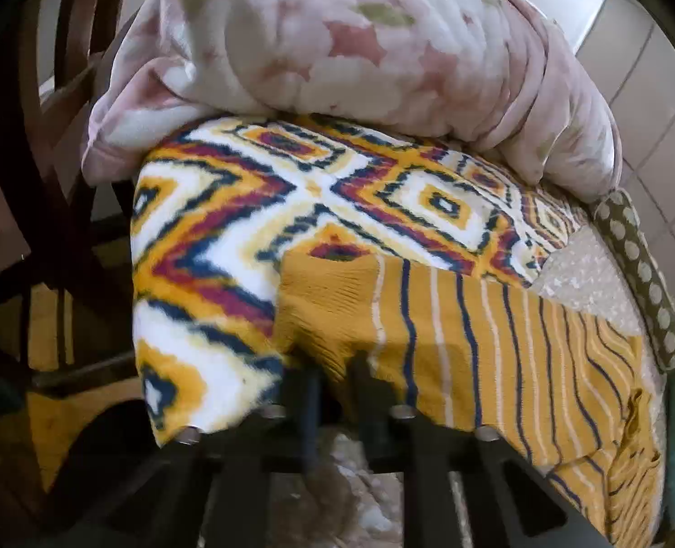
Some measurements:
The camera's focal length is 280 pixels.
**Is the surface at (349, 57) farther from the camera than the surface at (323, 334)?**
yes

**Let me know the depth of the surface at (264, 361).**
approx. 115 millimetres

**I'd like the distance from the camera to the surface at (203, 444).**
approx. 61 millimetres

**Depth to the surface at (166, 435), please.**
approx. 88 millimetres

